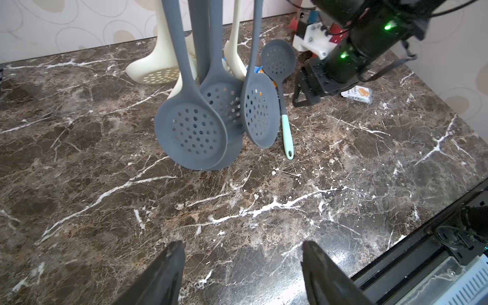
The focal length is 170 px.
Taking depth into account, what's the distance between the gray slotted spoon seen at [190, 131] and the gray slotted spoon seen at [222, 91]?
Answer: 7 centimeters.
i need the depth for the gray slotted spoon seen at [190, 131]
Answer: 24 centimeters.
